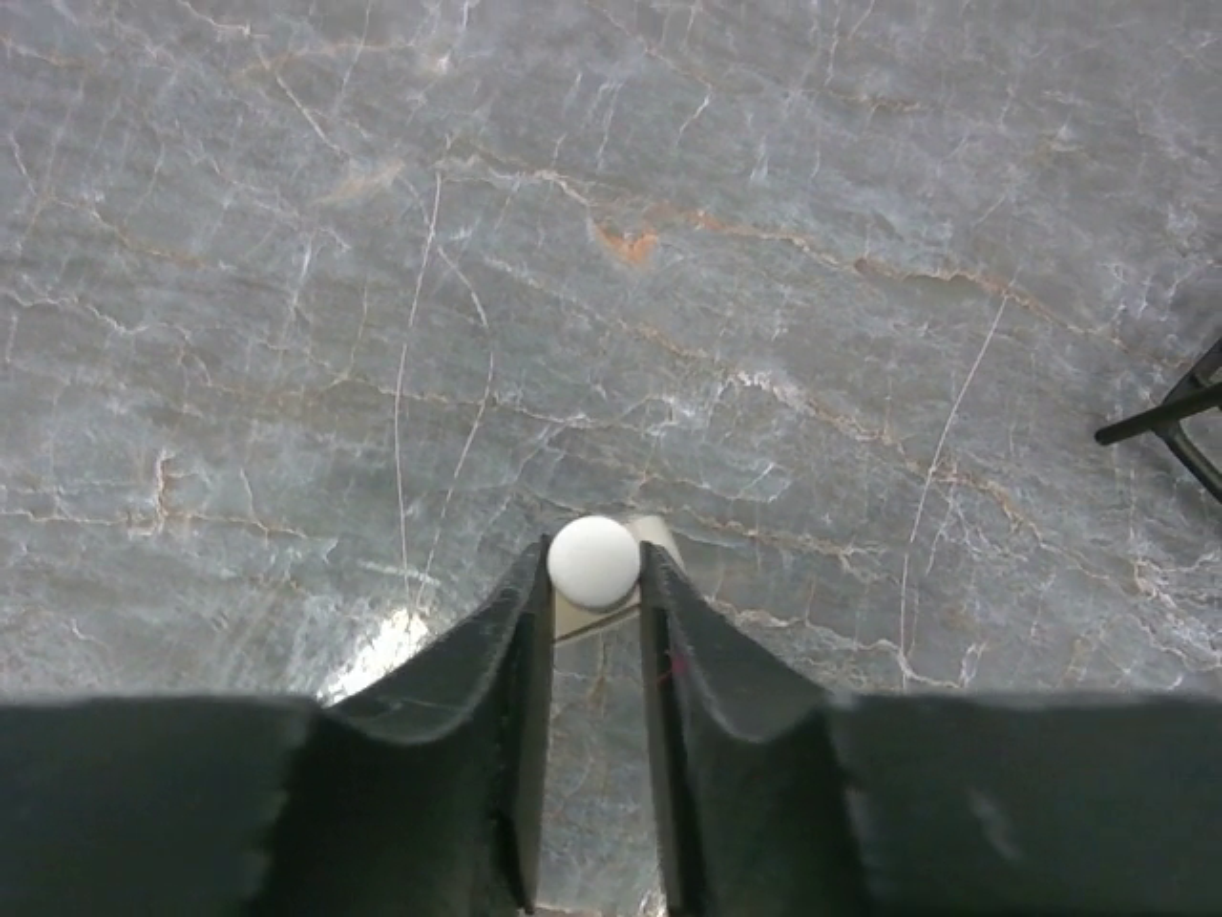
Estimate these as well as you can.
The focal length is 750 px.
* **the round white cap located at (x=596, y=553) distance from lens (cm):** 13
